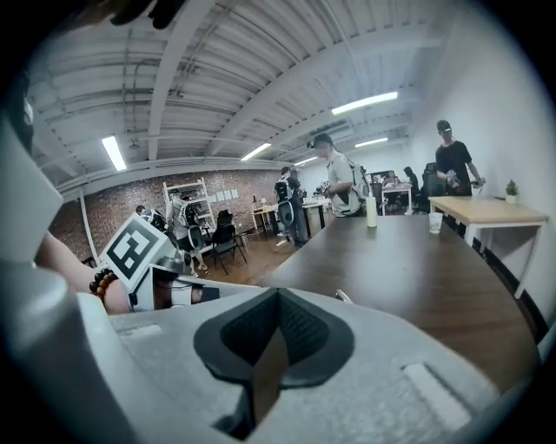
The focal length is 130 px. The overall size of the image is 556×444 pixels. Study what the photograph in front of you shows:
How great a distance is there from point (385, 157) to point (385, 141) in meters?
0.665

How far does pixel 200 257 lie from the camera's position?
2.490 m

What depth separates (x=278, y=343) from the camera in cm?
24.3

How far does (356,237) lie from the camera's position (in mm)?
659

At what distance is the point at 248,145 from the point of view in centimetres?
421.6

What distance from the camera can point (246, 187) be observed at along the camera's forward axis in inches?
201.62

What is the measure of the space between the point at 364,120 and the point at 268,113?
3334mm

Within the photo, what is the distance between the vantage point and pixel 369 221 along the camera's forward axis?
0.734 m

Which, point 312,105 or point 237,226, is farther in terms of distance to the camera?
point 237,226

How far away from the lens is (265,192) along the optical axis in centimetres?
591.5

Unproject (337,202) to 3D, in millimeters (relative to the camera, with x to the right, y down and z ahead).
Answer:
(634, -228, 1313)

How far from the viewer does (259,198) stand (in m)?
5.637

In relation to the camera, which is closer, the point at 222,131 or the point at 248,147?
the point at 222,131

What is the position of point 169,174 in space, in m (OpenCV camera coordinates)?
(-3.091, -1.411, 2.997)

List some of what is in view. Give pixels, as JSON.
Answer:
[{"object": "clip", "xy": [345, 298]}]

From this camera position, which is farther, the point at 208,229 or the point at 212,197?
the point at 212,197

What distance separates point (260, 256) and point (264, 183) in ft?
13.569

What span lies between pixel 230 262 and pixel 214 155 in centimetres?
377.0
